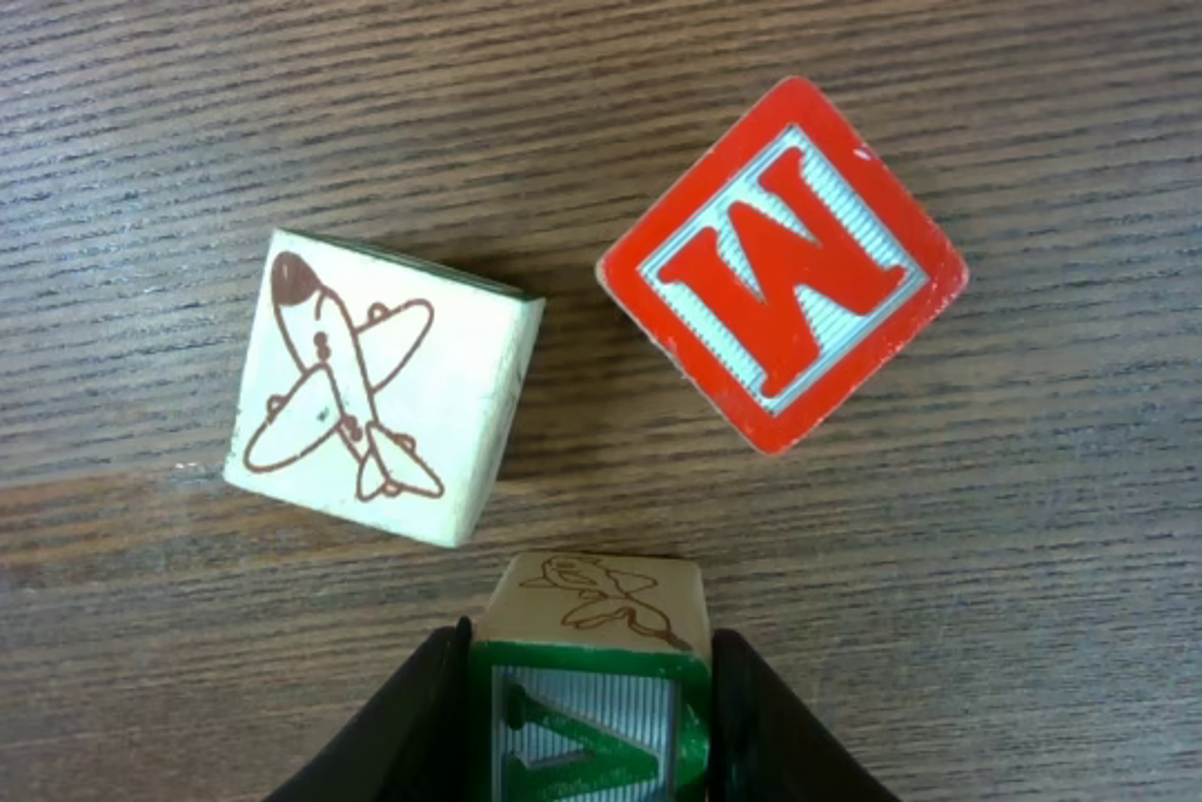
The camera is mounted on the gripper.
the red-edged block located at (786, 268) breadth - 3.0 centimetres
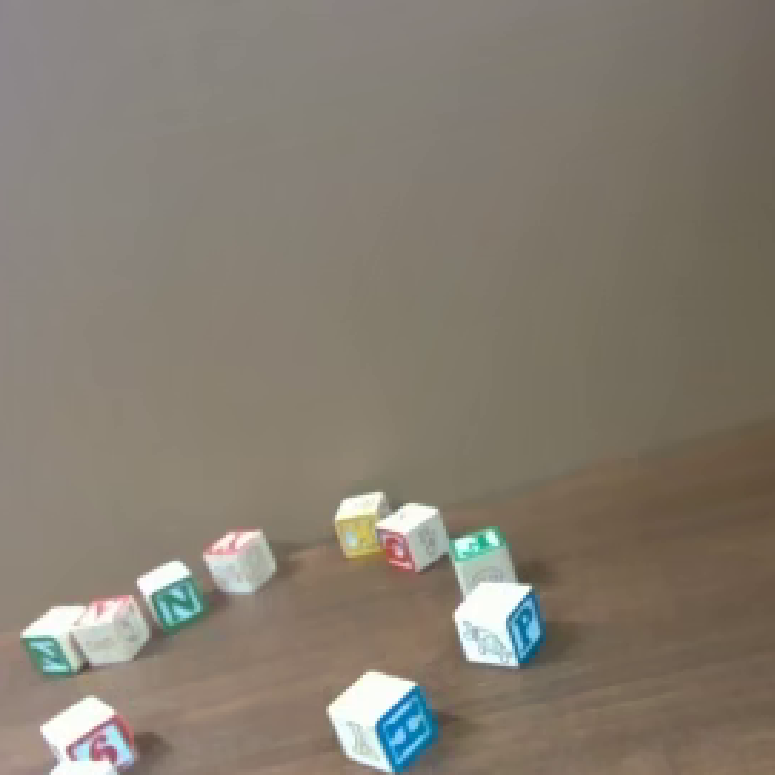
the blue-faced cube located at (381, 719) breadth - 4.4 centimetres
